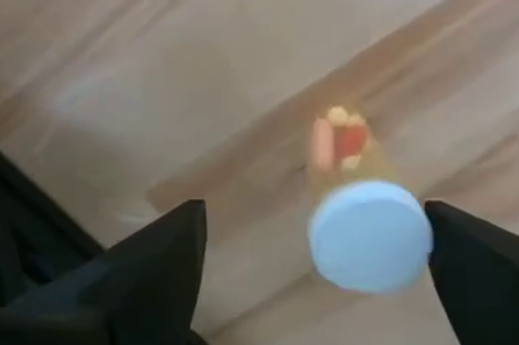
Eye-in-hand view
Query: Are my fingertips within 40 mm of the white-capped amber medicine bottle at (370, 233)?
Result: Yep.
